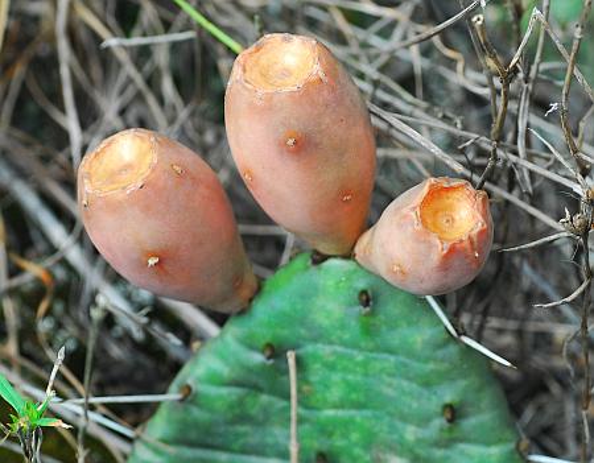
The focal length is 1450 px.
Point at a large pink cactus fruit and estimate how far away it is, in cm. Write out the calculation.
Position in the image: (301, 140)
Edge pixels: (267, 37), (343, 253)
Apparent size = sqrt((343 - 267)^2 + (253 - 37)^2) = 229 px
Real size: about 4.8 cm
Distance = focal length * real size / apparent size = 1450 * 4.8 / 229 = 30.4 cm
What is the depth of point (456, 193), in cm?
29.8
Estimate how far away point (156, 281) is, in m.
0.320
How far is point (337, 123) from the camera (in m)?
0.303
